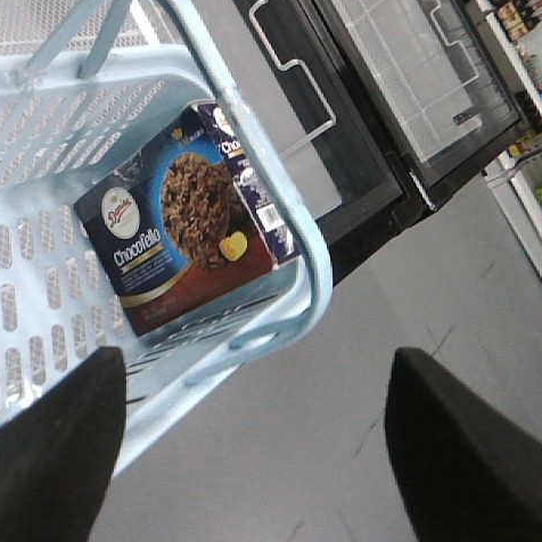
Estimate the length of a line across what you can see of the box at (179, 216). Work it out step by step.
True size ≈ 11.9 cm
Opposite edges: (145, 146), (219, 295)
Size in the image = √((219 - 145)² + (295 - 146)²) = 166 px
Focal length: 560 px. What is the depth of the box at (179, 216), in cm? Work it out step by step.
Depth = focal length · true size / size in the image = 560 · 11.9 / 166 = 40.1 cm
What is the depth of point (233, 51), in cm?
83.0
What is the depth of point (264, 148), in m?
0.248
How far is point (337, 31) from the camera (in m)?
0.939
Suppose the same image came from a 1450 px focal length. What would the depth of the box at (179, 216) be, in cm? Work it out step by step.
Depth = focal length · true size / size in the image = 1450 · 11.9 / 166 = 103.9 cm
